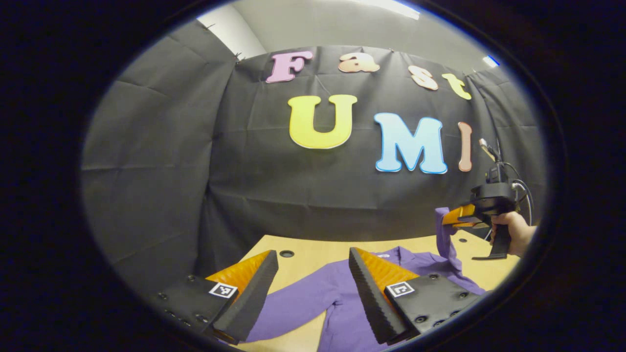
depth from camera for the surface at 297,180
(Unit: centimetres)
Somewhere near 75.9 cm.
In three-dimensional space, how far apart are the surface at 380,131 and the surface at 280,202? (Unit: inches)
Straight line: 25.4 in.
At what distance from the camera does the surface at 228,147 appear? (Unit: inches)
I'd say 33.0 in.
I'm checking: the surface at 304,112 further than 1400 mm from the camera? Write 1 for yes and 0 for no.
0
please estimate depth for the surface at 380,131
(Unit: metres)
Depth: 0.690 m.
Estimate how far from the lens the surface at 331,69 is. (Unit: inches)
29.9 in or so.
